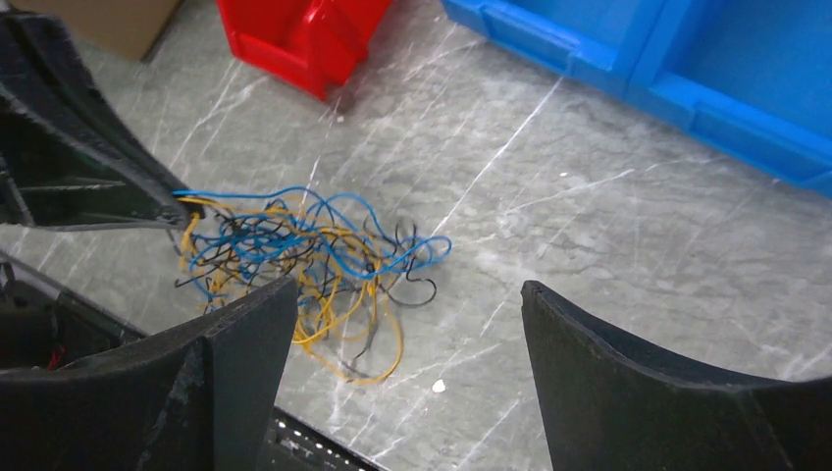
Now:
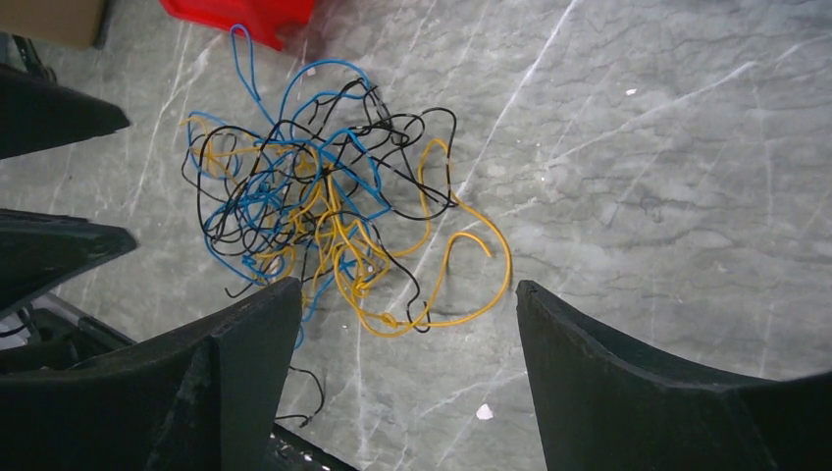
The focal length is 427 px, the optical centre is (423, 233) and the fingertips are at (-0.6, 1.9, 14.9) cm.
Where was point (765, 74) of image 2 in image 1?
[638, 177]
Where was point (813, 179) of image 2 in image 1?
[659, 242]
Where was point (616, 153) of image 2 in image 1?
[550, 211]
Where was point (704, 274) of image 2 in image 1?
[596, 295]
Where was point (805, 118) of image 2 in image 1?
[657, 206]
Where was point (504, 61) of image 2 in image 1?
[486, 140]
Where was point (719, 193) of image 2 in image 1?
[609, 245]
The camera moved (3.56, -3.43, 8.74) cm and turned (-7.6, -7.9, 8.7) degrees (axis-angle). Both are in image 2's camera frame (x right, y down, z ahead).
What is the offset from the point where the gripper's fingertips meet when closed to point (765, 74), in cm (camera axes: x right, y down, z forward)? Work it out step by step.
Same point in image 1: (638, 177)
Lens distortion: small
Without the rotation = (638, 177) rotated by (7.6, 7.9, -8.7) degrees = (709, 70)
Disparity in x = 709 - 765 = -56 px
Pixels from centre = 709 - 423 = 286 px
Depth = (focal length × move right - pixels from centre × move ahead) / disparity = (427 × 3.56 - 286 × 8.74) / (-56) = (1520.12 - 2499.64) / (-56) = -979.52 / (-56) = 17.5 cm
Right of the camera ≈ 14.2 cm
Down from the camera ≈ -6.6 cm
From the fingertips = (right, down, depth) - fingertips = (14.2, -6.6, 17.5) - (-0.6, 1.9, 14.9) = (14.8, -8.5, 2.6) cm
Between the fingers? no
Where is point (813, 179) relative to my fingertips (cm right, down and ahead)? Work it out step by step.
Same point in image 1: (659, 242)
Lens distortion: small
Without the rotation = (659, 242) rotated by (7.6, 7.9, -8.7) degrees = (740, 139)
Disparity in x = 740 - 813 = -73 px
Pixels from centre = 740 - 423 = 317 px
Depth = (focal length × move right - pixels from centre × move ahead) / disparity = (427 × 3.56 - 317 × 8.74) / (-73) = (1520.12 - 2770.58) / (-73) = -1250.46 / (-73) = 17.1 cm
Right of the camera ≈ 15.8 cm
Down from the camera ≈ -2.2 cm
From the fingertips = (right, down, depth) - fingertips = (15.8, -2.2, 17.1) - (-0.6, 1.9, 14.9) = (16.4, -4.1, 2.2) cm
Between the fingers? no
